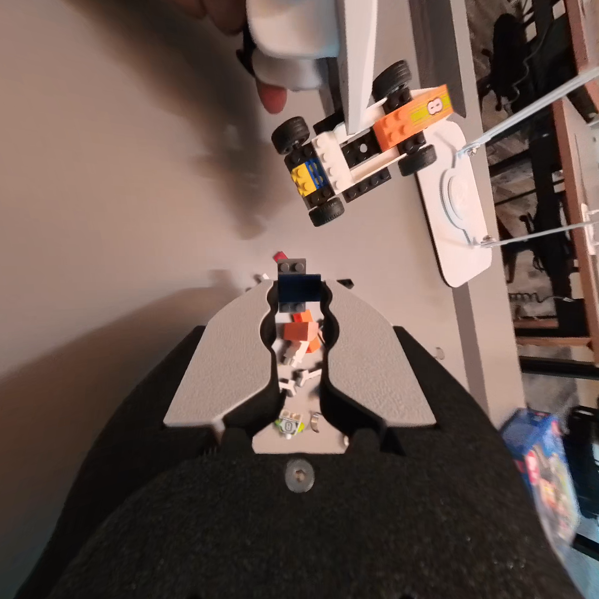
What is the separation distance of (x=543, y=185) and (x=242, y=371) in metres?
1.831

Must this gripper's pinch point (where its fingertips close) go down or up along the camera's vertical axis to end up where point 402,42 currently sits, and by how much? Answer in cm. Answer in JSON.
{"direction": "up", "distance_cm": 31.7}

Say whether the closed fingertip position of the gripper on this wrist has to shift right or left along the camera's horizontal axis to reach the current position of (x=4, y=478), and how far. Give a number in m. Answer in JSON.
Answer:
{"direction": "left", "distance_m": 0.127}

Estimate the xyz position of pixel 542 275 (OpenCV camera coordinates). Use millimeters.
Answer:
(2750, -270, 2838)

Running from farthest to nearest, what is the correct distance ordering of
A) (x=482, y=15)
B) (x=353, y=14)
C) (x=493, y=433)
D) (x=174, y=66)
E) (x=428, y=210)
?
1. (x=482, y=15)
2. (x=428, y=210)
3. (x=174, y=66)
4. (x=353, y=14)
5. (x=493, y=433)

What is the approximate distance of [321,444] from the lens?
19.7cm

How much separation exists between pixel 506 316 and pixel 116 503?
53.4 centimetres

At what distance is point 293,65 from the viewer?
0.148m

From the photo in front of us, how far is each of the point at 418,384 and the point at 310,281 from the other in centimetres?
7.9

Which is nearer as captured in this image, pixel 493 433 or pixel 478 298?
pixel 493 433

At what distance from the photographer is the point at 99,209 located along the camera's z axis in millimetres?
134

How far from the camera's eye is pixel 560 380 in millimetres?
2836

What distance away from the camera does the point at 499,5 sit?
2956mm

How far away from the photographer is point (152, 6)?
15.8 cm

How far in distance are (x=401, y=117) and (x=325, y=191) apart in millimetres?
57

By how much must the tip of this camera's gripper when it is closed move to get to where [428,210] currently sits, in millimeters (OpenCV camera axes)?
(158, -101, 164)

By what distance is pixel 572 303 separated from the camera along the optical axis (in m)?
1.171

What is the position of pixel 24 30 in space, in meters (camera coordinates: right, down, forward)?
(-0.136, -0.132, 0.124)

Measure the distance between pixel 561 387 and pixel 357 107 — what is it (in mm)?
4114

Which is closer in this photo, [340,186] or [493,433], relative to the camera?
[493,433]

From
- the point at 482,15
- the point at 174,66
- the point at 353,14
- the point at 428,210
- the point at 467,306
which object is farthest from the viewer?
the point at 482,15

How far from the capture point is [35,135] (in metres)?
0.123

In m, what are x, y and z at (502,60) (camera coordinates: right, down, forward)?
(1.239, -1.462, 1.534)

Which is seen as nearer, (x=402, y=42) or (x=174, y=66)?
(x=174, y=66)

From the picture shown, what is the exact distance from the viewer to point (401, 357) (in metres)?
0.082

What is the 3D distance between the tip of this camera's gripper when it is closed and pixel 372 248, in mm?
137

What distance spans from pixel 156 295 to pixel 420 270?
10.73 inches
